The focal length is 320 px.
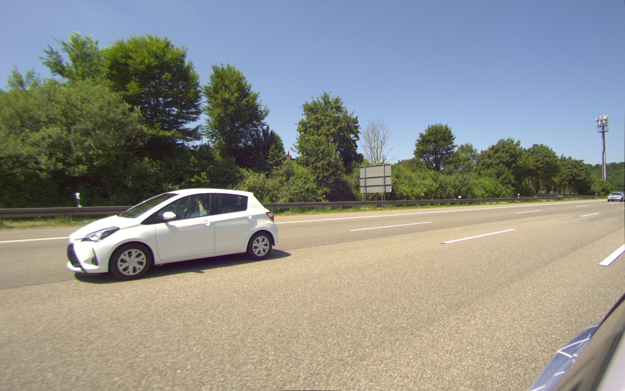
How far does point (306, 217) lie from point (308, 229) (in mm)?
5204

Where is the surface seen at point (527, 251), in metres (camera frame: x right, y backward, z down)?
(5.58, -8.21, 1.45)

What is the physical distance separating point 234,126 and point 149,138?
837 cm

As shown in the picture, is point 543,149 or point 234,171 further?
point 543,149

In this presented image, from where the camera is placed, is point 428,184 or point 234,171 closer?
point 234,171

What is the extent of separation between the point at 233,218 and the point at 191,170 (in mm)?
17145

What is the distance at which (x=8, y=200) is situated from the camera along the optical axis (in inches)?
630

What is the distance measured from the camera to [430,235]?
11.0m

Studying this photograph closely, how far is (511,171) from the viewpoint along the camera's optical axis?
2251 inches

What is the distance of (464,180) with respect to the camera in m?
45.6

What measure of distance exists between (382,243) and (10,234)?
1181 centimetres

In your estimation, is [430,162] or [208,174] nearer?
[208,174]

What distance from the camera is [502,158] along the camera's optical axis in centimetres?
5893

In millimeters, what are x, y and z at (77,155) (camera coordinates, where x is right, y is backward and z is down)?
(-12441, -17446, -1891)

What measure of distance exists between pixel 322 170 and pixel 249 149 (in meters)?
7.12

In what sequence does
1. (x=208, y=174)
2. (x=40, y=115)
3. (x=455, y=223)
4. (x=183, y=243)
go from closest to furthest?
(x=183, y=243) < (x=455, y=223) < (x=40, y=115) < (x=208, y=174)

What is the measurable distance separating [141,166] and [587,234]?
2174 cm

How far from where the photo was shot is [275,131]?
99.8 feet

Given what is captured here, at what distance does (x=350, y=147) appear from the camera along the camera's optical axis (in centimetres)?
3657

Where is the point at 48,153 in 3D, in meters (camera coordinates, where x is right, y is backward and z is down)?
(-13.84, -17.24, -1.96)

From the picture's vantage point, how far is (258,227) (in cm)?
693

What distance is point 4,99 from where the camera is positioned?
57.4ft

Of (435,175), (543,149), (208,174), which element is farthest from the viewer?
(543,149)
